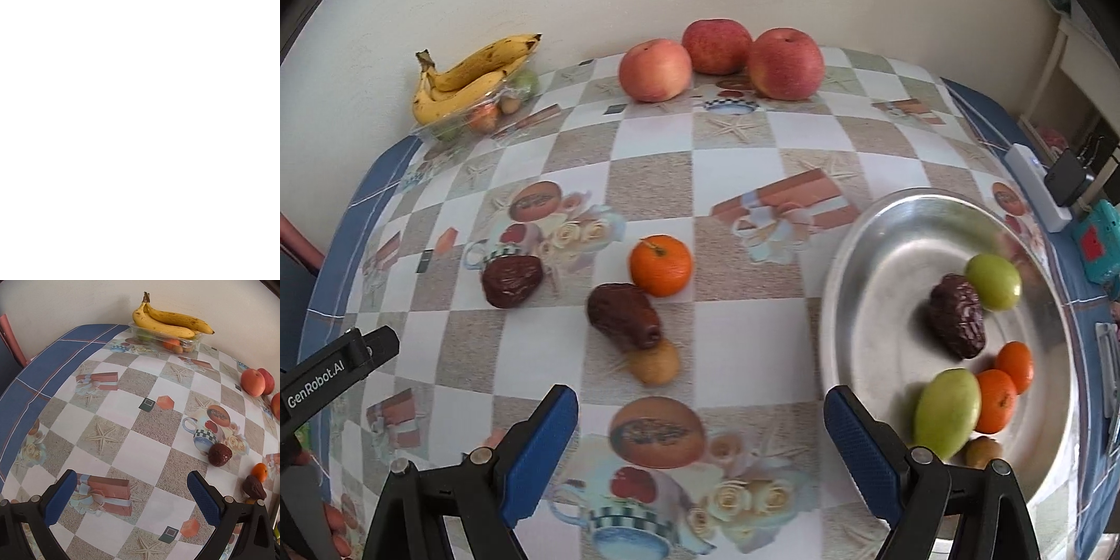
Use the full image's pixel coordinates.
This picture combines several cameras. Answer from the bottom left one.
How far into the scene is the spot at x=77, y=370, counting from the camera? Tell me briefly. It's about 0.265 m away.
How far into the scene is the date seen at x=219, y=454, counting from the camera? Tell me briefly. It's about 0.152 m away.
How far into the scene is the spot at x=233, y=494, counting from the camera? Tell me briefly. It's about 0.146 m away.
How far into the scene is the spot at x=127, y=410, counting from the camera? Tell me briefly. It's about 0.212 m away.
